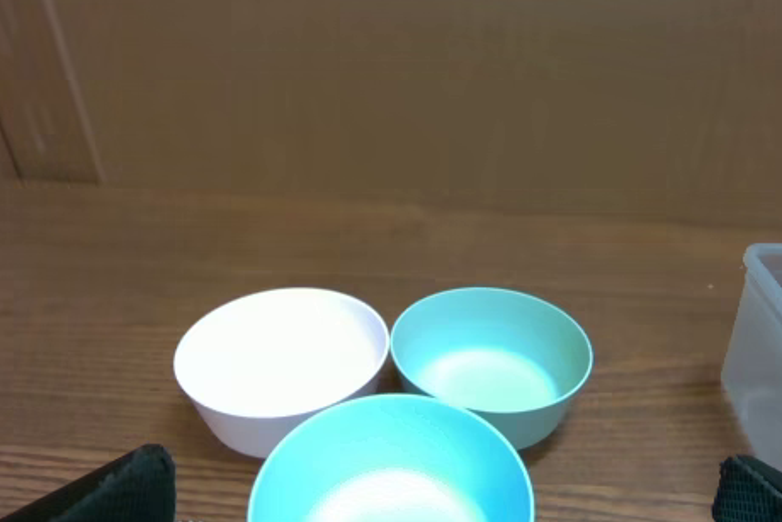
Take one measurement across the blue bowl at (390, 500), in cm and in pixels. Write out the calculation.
True size ~ 11.9 cm
Edge pixels: (254, 488), (531, 488)
Size in the image = 531 - 254 = 277 px
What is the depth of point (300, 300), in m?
0.363
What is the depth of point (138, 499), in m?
0.083
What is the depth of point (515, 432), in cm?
29.6
